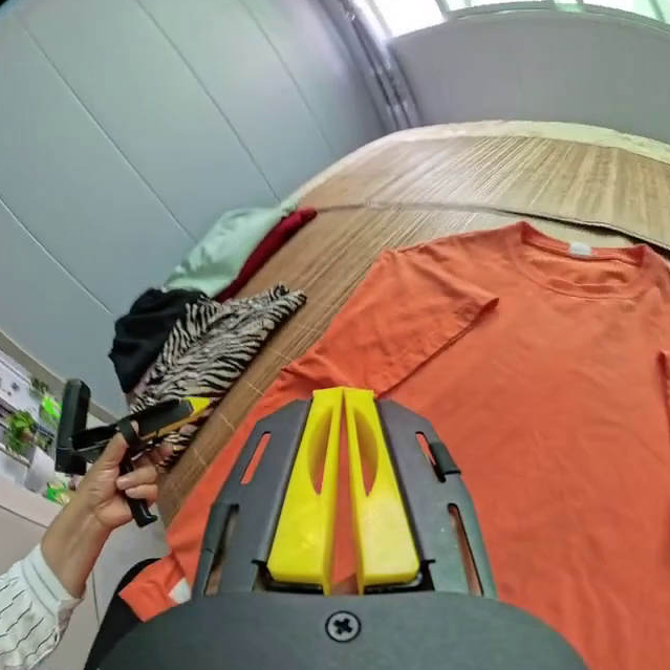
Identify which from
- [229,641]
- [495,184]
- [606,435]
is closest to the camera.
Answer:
[229,641]

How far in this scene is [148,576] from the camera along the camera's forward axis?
0.25 meters

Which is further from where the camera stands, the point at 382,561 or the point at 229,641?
the point at 382,561

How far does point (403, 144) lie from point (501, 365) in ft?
3.71

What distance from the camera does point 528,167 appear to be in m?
0.55

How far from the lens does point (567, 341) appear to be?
245 mm

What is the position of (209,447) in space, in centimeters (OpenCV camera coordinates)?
(-18.1, 15.0, 37.2)

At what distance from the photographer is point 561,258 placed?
12.76 inches

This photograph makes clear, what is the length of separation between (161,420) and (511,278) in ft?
1.46

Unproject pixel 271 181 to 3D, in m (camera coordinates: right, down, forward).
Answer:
(-0.358, -0.874, 1.562)

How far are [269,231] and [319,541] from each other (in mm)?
768

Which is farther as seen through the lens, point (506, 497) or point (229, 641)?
point (506, 497)

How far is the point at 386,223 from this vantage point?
1.899 feet

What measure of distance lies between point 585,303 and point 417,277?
0.22 metres

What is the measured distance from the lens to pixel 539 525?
15.4 centimetres

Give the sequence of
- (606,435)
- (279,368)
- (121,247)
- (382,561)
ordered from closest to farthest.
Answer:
(382,561) → (606,435) → (279,368) → (121,247)

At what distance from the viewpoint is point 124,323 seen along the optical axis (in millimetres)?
681

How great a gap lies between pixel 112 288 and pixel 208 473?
4.288 feet

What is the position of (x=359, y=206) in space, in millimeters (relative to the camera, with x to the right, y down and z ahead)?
(56, -324, 710)

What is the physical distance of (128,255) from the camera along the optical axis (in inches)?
47.38

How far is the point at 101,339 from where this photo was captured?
3.904ft

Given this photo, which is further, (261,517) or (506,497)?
(506,497)

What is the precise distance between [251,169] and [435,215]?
1332mm
